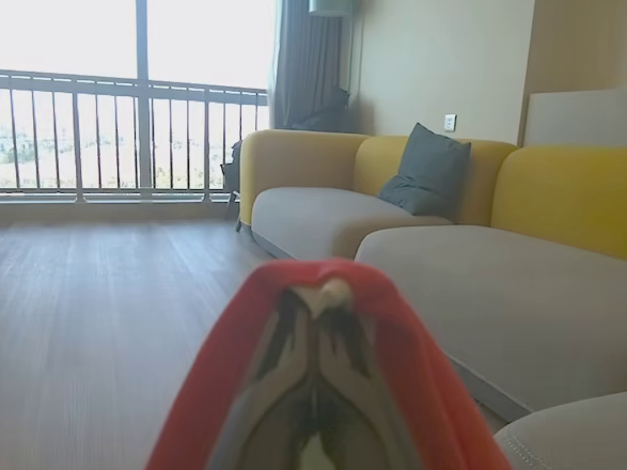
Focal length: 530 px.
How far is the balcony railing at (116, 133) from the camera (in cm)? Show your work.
Physical size ≈ 73.3 cm
Opposite edges: (112, 195), (120, 79)
Size in the image = √((120 - 112)² + (195 - 79)²) = 116 px
Depth = focal length · physical size / size in the image = 530 · 73.3 / 116 = 334.9 cm
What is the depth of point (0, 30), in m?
2.940
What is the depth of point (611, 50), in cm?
215.3
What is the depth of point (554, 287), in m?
1.130
